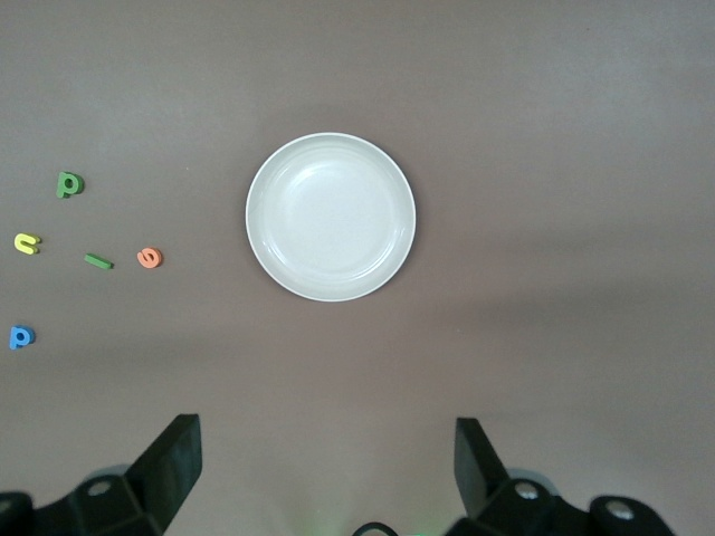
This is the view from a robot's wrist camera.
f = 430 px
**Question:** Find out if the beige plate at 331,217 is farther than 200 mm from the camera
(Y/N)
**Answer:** Y

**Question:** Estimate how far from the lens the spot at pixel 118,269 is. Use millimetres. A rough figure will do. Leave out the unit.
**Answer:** 547

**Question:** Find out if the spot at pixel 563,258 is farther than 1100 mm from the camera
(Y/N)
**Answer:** N

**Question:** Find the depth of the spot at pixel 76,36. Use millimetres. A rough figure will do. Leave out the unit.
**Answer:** 480

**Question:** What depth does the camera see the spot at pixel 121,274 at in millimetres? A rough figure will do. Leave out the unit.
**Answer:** 549

